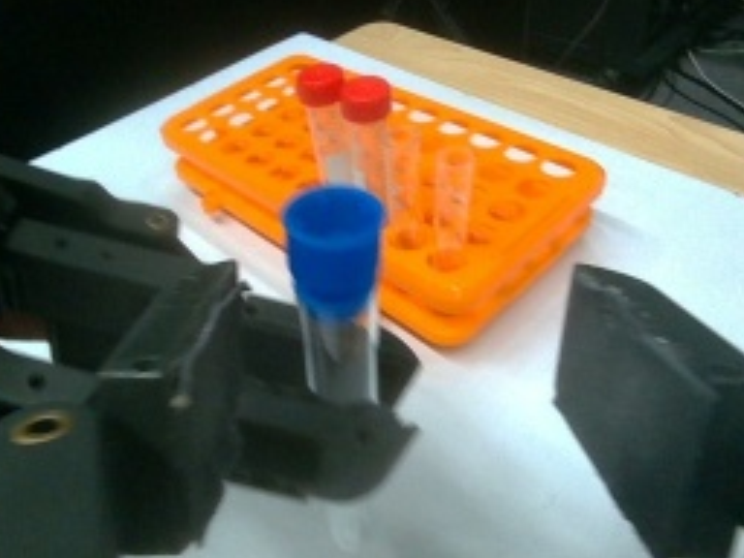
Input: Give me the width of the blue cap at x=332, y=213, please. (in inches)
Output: 0.5 in.
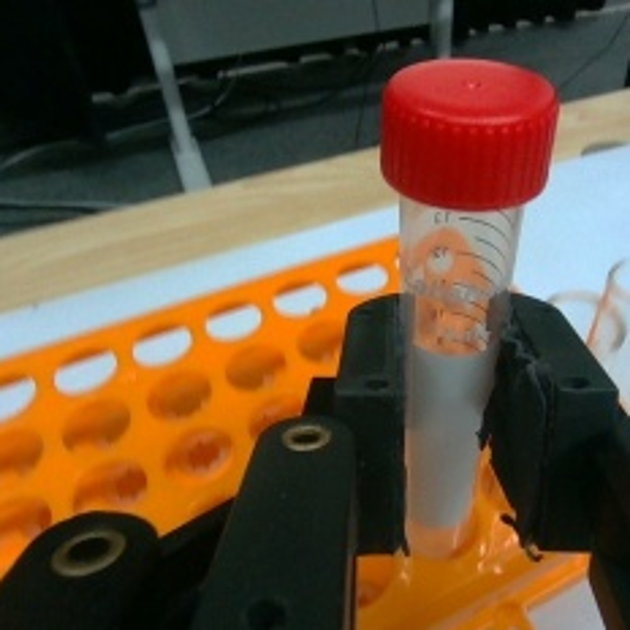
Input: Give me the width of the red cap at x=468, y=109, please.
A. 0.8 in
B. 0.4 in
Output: A
